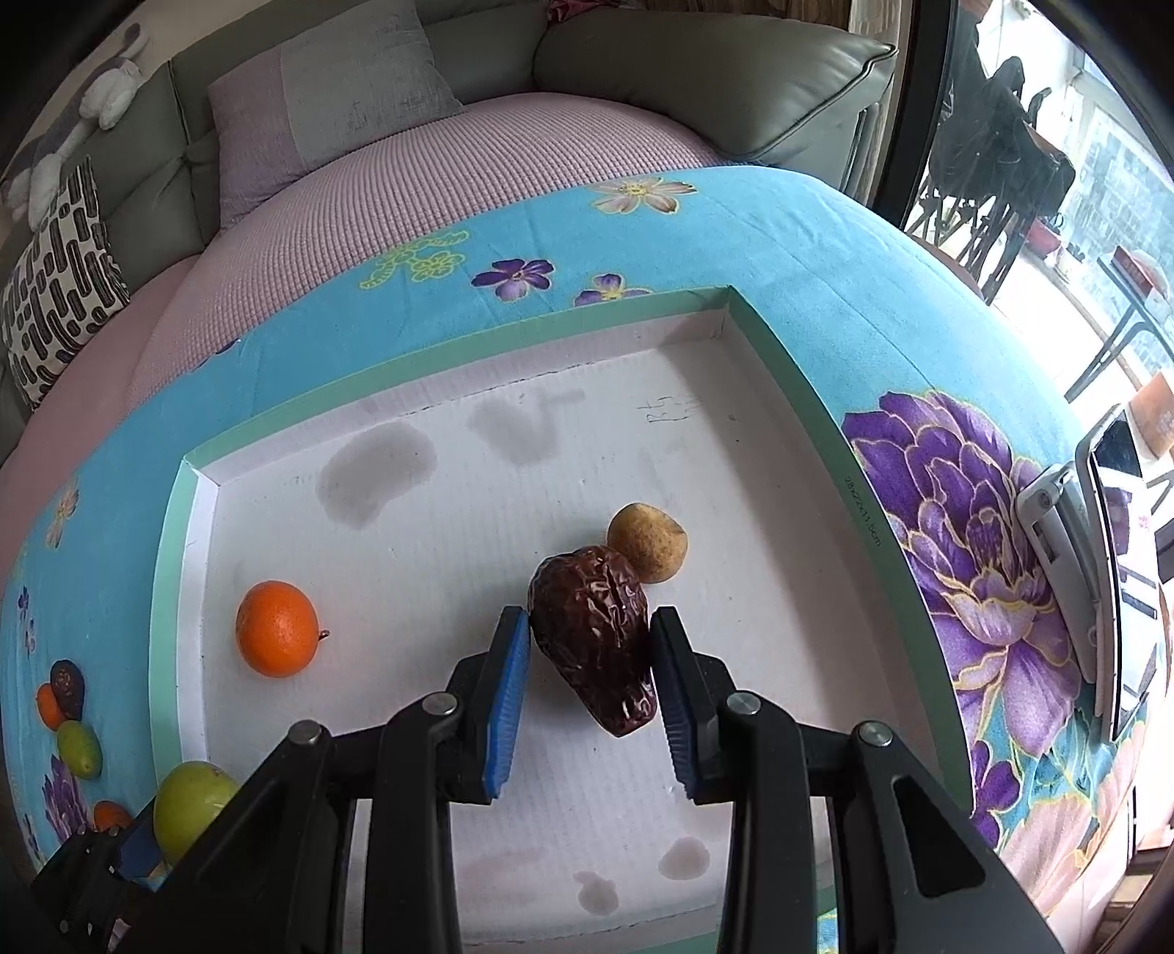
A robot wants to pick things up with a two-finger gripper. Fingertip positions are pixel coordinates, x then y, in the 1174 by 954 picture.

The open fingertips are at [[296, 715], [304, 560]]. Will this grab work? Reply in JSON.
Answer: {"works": true}

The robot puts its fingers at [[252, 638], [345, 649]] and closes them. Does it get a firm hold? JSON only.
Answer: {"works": true}

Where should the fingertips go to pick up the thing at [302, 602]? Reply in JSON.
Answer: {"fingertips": [[280, 705], [314, 568]]}

